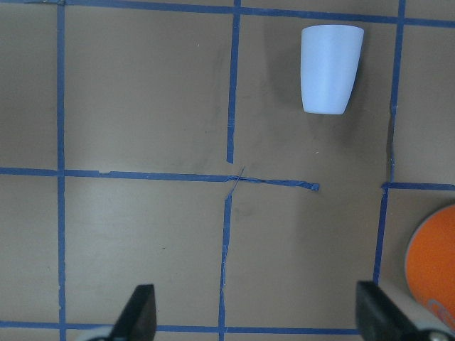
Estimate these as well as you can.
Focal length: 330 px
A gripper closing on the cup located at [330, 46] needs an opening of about sixty-nine millimetres.
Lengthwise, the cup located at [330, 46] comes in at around one hundred six millimetres.
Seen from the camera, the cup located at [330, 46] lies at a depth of four hundred two millimetres.
